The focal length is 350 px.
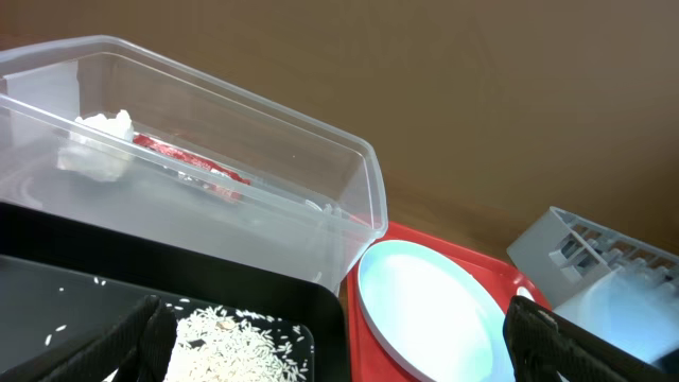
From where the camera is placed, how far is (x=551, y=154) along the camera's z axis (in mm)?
648

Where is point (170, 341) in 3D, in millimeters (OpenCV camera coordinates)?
(-47, 41, 94)

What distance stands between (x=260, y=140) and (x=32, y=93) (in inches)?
8.05

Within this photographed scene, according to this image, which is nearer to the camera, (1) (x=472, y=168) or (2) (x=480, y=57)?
(2) (x=480, y=57)

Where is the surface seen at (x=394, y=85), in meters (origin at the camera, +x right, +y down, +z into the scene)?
(0.089, -0.176, 0.568)

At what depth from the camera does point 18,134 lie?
0.223 meters

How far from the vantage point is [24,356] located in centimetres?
19.6

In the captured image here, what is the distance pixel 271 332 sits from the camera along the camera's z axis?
0.896 feet

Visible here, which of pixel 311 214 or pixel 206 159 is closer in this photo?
pixel 311 214

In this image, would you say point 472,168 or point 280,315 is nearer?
point 280,315

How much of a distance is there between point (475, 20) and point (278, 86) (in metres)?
0.323

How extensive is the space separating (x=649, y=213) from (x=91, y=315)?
3.205 ft

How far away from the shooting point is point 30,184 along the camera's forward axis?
24.7cm

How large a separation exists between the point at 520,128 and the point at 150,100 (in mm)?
587

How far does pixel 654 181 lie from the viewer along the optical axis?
0.689 m

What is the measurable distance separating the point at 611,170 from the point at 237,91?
28.15 inches

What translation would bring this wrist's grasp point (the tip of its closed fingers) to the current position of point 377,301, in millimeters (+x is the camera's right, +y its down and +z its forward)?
(38, 77, 251)

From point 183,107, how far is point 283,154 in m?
0.124

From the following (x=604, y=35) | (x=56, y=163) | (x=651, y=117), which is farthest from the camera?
(x=651, y=117)

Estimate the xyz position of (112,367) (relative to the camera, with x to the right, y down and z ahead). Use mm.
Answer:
(-48, 37, 71)

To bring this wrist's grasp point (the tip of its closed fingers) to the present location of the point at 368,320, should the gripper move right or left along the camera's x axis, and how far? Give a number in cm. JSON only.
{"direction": "right", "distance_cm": 2.7}

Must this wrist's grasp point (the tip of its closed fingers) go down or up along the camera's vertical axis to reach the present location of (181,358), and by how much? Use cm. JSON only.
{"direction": "down", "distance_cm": 7.7}

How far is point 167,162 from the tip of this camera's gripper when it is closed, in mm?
186

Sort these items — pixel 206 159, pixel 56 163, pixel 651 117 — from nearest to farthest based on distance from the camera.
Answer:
pixel 56 163 → pixel 206 159 → pixel 651 117

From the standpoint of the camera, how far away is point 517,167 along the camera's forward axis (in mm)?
660

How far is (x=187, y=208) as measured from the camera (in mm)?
253

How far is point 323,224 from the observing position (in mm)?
257
